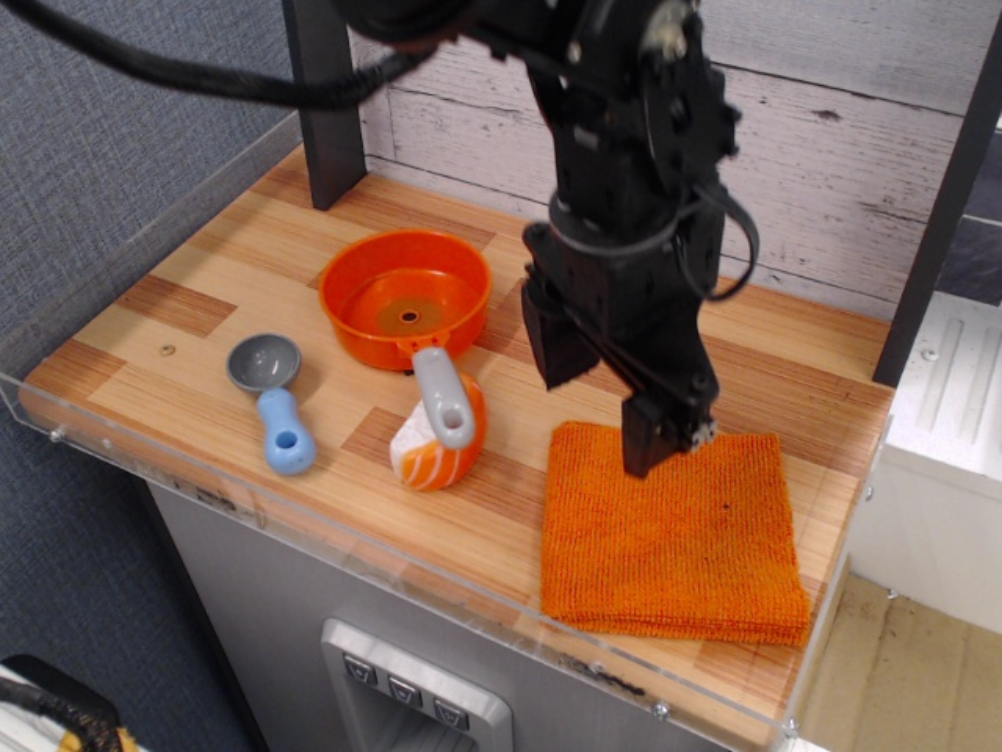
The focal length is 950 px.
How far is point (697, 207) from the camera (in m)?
0.292
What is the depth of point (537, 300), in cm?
35.3
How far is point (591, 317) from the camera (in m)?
0.320
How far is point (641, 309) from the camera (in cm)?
31.2
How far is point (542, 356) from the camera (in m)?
0.377
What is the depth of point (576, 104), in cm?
26.9
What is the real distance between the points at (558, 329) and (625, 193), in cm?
10.5
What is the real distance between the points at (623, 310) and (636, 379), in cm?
3.2
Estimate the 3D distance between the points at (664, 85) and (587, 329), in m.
0.104
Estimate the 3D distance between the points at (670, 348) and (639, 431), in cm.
3.1
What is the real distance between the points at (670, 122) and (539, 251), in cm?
10.5
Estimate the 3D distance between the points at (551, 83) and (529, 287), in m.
0.099
